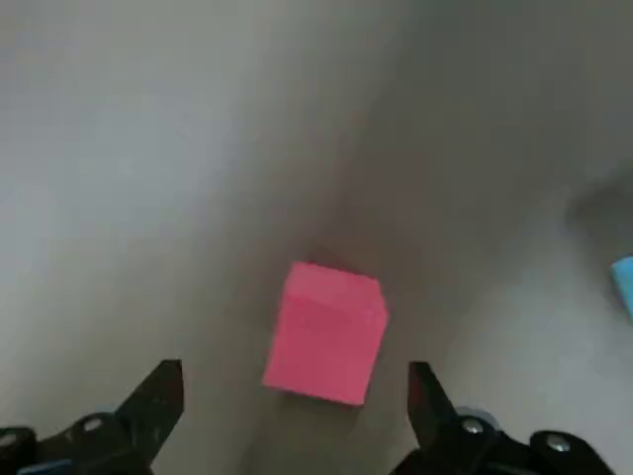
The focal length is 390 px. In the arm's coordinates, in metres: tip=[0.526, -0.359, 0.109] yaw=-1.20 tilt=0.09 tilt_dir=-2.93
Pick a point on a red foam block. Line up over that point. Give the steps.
Red foam block: pixel (332, 317)
Spot straight below the gripper: (305, 317)
Offset right in the picture ≈ 0.014 m
Offset up in the picture ≈ 0.001 m
Picture right, in the arm's axes = (cos(yaw), sin(yaw)) = (cos(-1.20), sin(-1.20)) = (0.362, -0.932)
Picture up, in the arm's axes = (-sin(yaw), cos(yaw)) = (0.932, 0.362)
Move = offset right × picture right + offset up × picture up = 0.014 × (0.362, -0.932) + 0.001 × (0.932, 0.362) = (0.006, -0.013) m
Goal = tip + move = (0.526, -0.359) + (0.006, -0.013) = (0.532, -0.372) m
Length of the move = √(0.006² + (-0.013)²) = 0.014 m
Lined up before the move (within 0.02 m)? 0.014 < 0.02, so yes
